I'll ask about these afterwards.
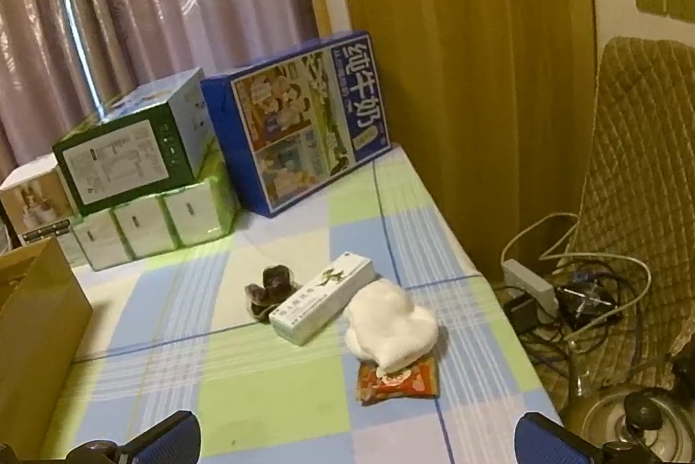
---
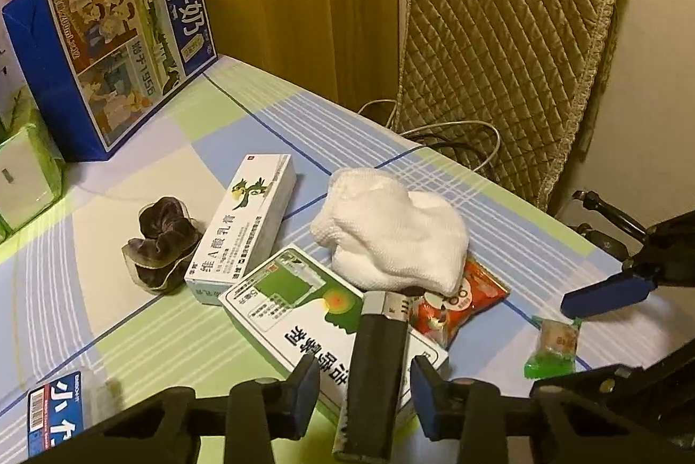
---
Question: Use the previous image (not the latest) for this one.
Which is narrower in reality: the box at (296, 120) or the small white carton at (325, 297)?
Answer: The small white carton.

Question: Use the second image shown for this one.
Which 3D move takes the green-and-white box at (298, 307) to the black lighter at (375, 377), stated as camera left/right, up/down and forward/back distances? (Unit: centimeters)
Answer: 3.8 centimetres to the right / 2.4 centimetres down / 4.2 centimetres back.

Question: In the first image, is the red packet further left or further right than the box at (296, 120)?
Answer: Right.

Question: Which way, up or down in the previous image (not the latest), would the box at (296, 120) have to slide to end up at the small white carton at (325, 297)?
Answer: Down.

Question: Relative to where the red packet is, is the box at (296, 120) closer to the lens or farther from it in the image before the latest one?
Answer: Farther.

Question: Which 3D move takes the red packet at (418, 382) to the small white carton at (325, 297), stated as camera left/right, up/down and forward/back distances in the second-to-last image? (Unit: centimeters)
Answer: 8.5 centimetres to the left / 7.3 centimetres up / 9.6 centimetres forward.

